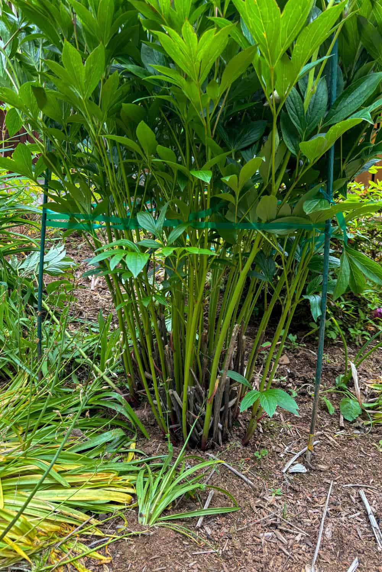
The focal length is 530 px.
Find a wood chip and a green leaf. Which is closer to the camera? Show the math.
Wood chip: pixel (233, 471), depth ≈ 114.7 cm
Green leaf: pixel (326, 139), depth ≈ 88.2 cm
Comparison: 88.2 < 114.7
Closer to the camera: green leaf
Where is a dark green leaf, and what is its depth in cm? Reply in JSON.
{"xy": [316, 106], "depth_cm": 94.5}
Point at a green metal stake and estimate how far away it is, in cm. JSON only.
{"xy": [326, 269], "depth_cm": 108.3}
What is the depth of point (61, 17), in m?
0.991
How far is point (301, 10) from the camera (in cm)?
79.8
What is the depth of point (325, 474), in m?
1.173
